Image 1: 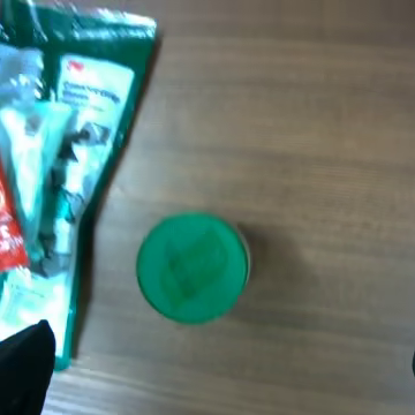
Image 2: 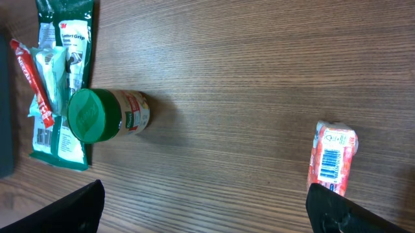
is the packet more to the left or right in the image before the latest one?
left
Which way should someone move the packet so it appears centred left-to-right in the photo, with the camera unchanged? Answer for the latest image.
left
